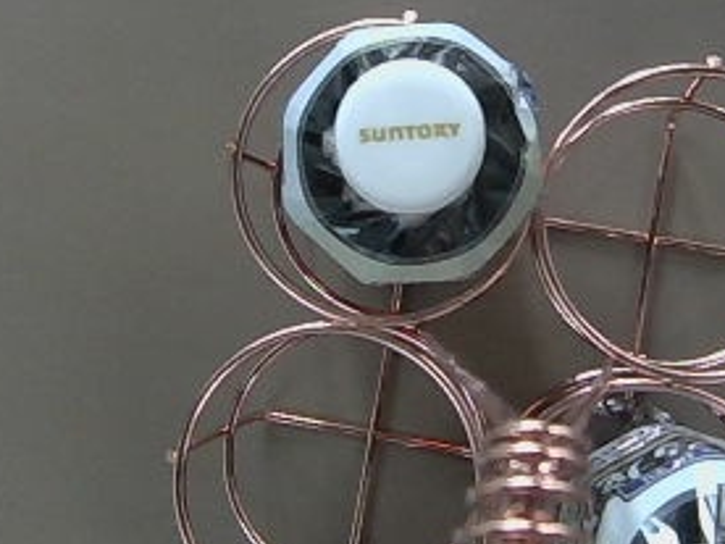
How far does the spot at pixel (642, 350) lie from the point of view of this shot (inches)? Around 17.5 in.
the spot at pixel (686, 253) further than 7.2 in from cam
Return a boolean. True
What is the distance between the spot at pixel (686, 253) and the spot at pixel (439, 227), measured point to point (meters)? Around 0.201 m.
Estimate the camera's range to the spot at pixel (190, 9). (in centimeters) Around 46.9 cm.
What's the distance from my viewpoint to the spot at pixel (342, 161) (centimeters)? Around 24.3 cm.
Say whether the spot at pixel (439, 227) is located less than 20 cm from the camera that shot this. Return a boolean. False
